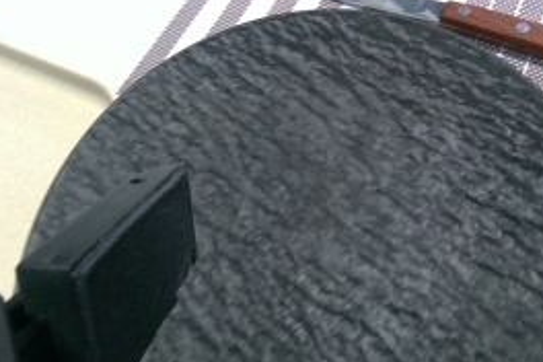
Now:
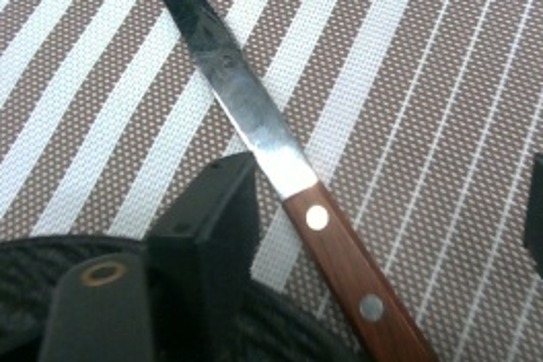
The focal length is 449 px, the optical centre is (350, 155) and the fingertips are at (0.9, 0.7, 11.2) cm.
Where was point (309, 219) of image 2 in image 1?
[460, 11]
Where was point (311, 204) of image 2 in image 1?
[458, 7]
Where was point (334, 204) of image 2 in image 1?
[471, 6]
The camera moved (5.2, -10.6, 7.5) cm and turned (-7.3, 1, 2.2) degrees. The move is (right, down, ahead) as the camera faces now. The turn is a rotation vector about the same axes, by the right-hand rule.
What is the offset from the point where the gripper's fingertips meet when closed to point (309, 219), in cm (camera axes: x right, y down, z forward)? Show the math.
In image 1: (460, 11)
Lens distortion: small
With the camera's turn undone = (460, 11) rotated by (7.3, -1, -2.2) degrees = (450, -59)
Shift in y = -59 - 219 = -278 px
Pixels from centre = -59 - 155 = -214 px
Depth = (focal length * move down - pixels from centre * move ahead) / shift = (449 * (-10.6) - (-214) * 7.5) / (-278) = (-4759.4 - (-1605)) / (-278) = -3154.4 / (-278) = 11.3 cm
Right of the camera = (x - centre x) * depth / focal length = (309 - 350) * 11.3 / 449 = -1.0 cm
Down from the camera = (y - centre y) * depth / focal length = (219 - 155) * 11.3 / 449 = 1.6 cm
From the fingertips = (right, down, depth) - fingertips = (-1.0, 1.6, 11.3) - (0.9, 0.7, 11.2) = (-1.9, 0.9, 0.1) cm
Between the fingers? yes
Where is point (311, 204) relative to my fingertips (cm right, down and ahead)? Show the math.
In image 1: (458, 7)
Lens distortion: small
With the camera's turn undone = (458, 7) rotated by (7.3, -1, -2.2) degrees = (448, -63)
Shift in y = -63 - 204 = -267 px
Pixels from centre = -63 - 155 = -218 px
Depth = (focal length * move down - pixels from centre * move ahead) / shift = (449 * (-10.6) - (-218) * 7.5) / (-267) = (-4759.4 - (-1635)) / (-267) = -3124.4 / (-267) = 11.7 cm
Right of the camera = (x - centre x) * depth / focal length = (311 - 350) * 11.7 / 449 = -1.0 cm
Down from the camera = (y - centre y) * depth / focal length = (204 - 155) * 11.7 / 449 = 1.3 cm
From the fingertips = (right, down, depth) - fingertips = (-1.0, 1.3, 11.7) - (0.9, 0.7, 11.2) = (-1.9, 0.6, 0.5) cm
Between the fingers? yes
